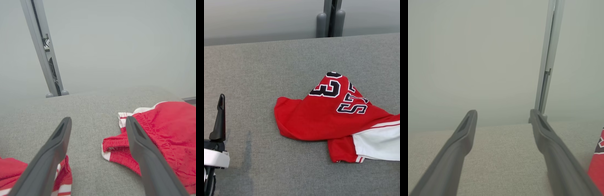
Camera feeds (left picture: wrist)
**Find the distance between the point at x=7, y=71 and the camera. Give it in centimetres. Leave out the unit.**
60

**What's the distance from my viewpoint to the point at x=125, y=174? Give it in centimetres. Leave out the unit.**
18

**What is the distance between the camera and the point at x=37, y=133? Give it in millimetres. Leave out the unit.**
255

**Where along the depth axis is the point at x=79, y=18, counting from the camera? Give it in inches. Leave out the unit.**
22

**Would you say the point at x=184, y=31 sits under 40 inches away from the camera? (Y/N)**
Y

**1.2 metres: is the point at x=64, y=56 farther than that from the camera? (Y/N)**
N

